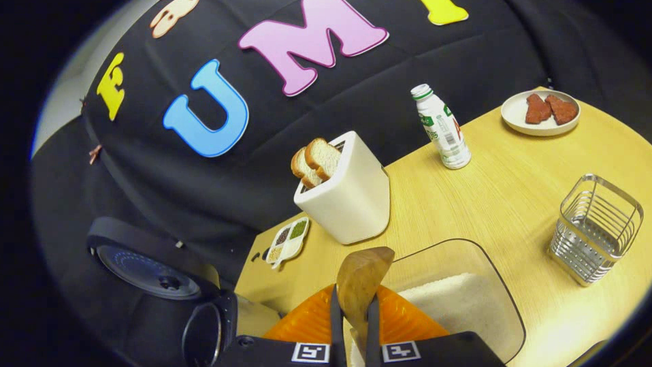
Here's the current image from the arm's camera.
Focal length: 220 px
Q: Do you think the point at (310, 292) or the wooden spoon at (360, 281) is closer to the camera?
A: The wooden spoon at (360, 281) is nearer.
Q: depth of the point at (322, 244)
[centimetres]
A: Its depth is about 48.6 centimetres.
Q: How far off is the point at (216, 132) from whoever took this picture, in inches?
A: That's 25.3 inches.
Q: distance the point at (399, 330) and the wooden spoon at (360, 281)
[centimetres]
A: The distance is about 3.9 centimetres.
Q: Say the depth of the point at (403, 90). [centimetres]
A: 54.1 centimetres, roughly.
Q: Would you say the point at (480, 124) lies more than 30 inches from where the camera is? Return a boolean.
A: False
